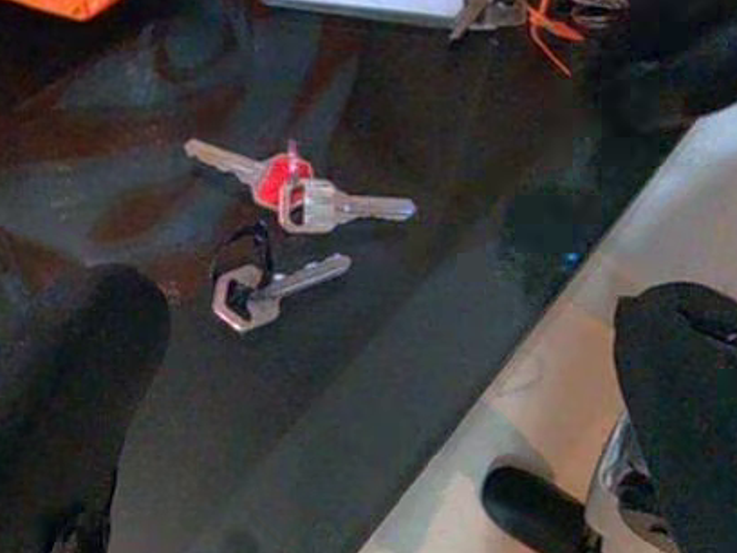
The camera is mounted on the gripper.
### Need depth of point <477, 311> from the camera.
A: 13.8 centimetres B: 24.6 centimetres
B

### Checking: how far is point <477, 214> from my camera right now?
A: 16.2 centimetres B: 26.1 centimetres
B

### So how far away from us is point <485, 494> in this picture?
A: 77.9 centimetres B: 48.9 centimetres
A

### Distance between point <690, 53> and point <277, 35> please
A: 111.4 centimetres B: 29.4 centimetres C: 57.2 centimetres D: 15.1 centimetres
D

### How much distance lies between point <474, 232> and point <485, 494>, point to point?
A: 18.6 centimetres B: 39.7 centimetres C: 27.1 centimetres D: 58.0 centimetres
D

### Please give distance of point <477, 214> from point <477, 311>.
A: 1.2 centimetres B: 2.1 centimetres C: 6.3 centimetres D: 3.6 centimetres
D

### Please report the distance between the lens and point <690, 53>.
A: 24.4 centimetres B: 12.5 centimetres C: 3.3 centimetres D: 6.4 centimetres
A

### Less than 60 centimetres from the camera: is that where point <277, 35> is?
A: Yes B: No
A

